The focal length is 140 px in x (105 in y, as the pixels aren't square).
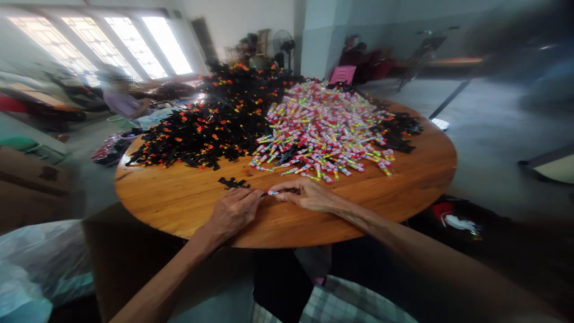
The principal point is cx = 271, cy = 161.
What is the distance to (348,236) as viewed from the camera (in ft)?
0.830

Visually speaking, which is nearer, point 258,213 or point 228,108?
point 258,213

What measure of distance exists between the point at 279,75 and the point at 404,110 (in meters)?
0.574

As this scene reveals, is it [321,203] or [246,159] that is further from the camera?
[246,159]

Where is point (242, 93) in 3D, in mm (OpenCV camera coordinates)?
(-92, -283, 440)

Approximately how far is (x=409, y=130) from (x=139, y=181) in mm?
902

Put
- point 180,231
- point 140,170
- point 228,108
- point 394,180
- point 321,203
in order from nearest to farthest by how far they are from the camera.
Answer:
point 321,203
point 180,231
point 394,180
point 228,108
point 140,170

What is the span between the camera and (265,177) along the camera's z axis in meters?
0.387

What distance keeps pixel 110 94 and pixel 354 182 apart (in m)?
2.322

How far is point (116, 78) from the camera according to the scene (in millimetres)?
1419

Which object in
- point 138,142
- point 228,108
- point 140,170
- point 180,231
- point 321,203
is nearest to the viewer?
point 321,203

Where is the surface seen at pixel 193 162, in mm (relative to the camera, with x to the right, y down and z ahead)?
(-255, 5, 454)

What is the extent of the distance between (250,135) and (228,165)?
5.69 inches

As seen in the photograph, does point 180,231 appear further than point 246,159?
No

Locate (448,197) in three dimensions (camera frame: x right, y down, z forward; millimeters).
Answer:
(956, 259, 753)

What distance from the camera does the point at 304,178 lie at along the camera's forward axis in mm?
260

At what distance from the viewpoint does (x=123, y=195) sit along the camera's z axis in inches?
15.59

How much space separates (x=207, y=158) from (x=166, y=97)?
258.3cm

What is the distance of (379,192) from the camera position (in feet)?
1.029

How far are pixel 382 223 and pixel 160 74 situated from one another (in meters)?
8.079

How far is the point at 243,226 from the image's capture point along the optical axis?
25.1 centimetres

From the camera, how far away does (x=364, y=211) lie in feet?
0.742

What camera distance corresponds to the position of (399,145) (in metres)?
0.417
